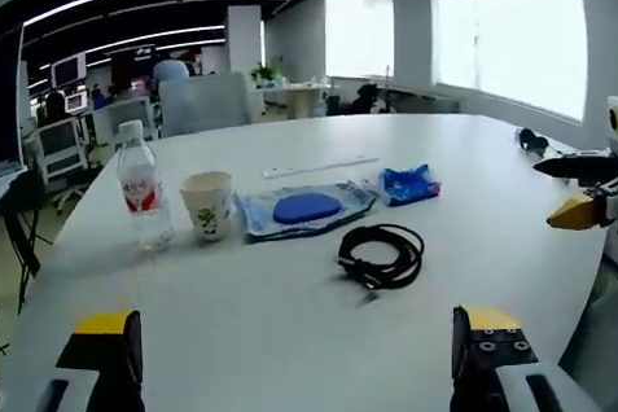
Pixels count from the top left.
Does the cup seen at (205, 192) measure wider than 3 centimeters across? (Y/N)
Y

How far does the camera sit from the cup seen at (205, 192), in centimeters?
33.4 centimeters

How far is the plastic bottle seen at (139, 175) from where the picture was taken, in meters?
0.308 meters

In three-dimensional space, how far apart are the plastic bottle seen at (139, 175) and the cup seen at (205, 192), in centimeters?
9.0 centimeters

